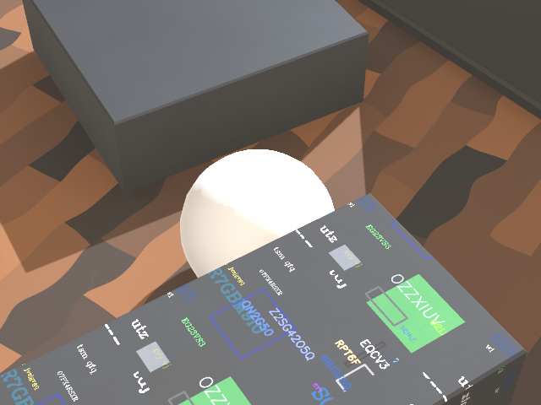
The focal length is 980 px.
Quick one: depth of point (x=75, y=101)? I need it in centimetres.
42.9 cm

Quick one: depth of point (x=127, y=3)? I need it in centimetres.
43.3 cm

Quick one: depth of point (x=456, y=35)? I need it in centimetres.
46.7 cm

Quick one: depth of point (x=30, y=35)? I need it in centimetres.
46.7 cm

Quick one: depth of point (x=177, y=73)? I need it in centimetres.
40.0 cm

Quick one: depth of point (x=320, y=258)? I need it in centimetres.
26.0 cm

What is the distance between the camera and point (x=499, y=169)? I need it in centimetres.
41.8 cm

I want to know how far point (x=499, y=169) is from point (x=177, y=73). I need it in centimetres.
14.1 cm

